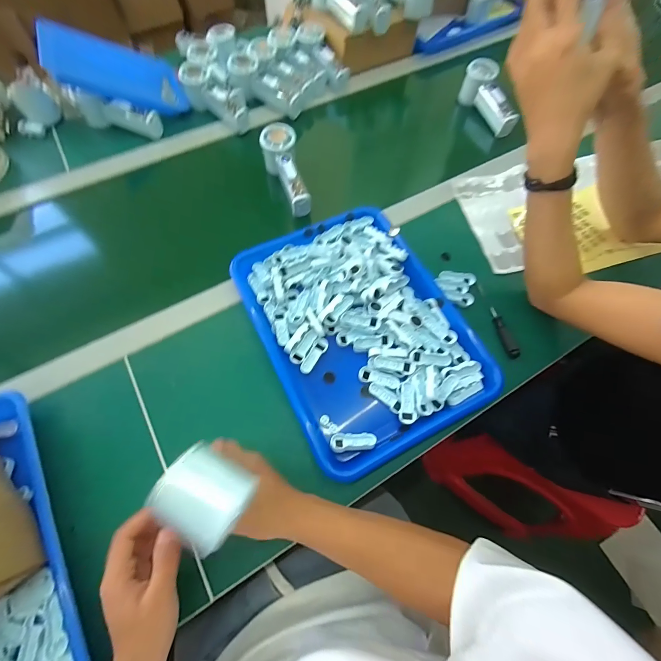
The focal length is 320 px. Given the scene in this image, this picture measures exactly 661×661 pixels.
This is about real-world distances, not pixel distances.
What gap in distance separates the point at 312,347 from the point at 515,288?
31.7cm

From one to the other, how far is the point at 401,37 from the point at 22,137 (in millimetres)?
756

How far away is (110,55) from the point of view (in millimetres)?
681

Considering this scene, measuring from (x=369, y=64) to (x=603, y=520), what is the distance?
3.389ft

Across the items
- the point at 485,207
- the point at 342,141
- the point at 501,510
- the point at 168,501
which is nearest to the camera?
the point at 168,501

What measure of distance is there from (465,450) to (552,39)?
32.40 inches

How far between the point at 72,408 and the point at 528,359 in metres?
0.59

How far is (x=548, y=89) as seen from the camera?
0.31 meters

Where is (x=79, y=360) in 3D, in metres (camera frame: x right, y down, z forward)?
(-0.332, 0.039, 0.427)

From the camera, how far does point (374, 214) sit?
1.637ft

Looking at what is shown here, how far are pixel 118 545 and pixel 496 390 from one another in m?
0.42

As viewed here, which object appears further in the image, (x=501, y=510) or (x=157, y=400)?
(x=501, y=510)

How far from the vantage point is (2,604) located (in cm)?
30.7

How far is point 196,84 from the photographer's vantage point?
23.01 inches

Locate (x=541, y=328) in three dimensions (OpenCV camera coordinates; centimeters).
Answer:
(30.2, -0.3, 46.3)

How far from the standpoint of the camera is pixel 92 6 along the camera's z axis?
145.2 cm

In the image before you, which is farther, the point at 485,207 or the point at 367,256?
the point at 485,207

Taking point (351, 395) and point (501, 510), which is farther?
point (501, 510)

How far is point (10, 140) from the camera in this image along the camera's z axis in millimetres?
586

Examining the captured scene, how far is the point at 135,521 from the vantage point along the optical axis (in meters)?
0.30

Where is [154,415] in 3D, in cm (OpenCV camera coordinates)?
(-22.8, 11.0, 41.7)

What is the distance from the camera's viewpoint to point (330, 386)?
41.4 cm

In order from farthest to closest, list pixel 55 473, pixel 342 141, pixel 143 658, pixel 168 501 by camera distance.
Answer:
pixel 342 141 > pixel 55 473 > pixel 143 658 > pixel 168 501
